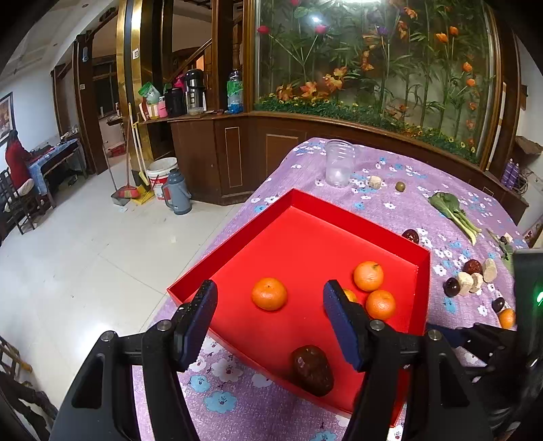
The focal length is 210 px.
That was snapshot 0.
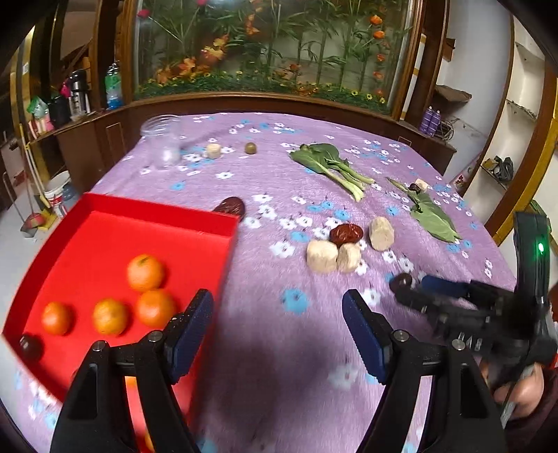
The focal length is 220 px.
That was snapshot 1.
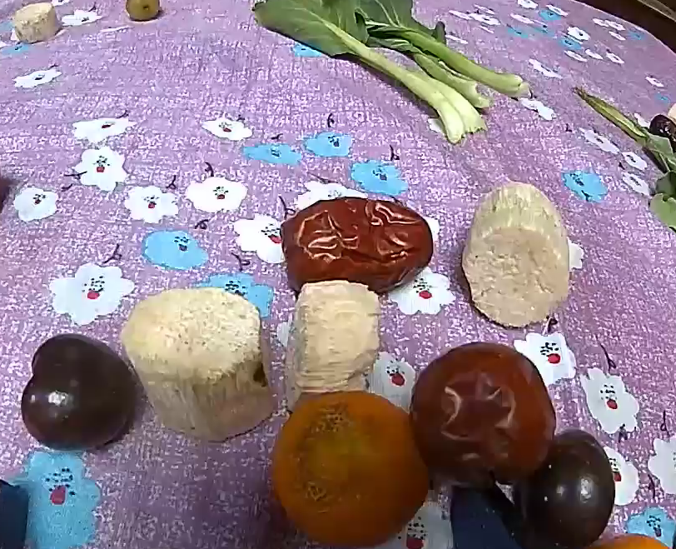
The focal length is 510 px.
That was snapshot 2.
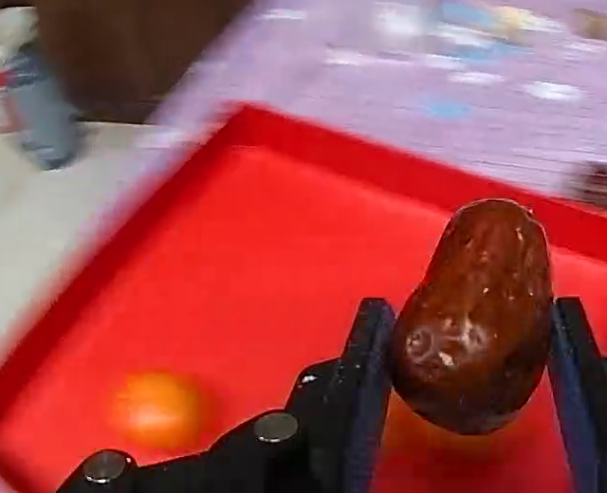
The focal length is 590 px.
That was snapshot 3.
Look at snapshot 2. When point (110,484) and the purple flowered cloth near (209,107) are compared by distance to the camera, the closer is point (110,484).
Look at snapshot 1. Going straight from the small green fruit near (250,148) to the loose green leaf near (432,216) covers 36.8 centimeters.
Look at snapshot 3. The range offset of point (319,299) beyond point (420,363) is 16.7 centimeters.
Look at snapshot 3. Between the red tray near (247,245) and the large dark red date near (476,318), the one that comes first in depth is the large dark red date.
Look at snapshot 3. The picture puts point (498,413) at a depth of 10.6 centimeters.
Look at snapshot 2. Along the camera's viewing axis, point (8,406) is 11.0 centimeters out.
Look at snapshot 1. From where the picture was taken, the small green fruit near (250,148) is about 39.2 centimeters away.
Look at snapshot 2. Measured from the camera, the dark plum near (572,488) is 9.7 centimeters away.
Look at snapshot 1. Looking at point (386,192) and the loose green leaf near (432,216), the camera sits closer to the loose green leaf near (432,216).
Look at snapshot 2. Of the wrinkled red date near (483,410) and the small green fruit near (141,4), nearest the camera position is the wrinkled red date.
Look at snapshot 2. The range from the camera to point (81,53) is 25.6 centimeters.
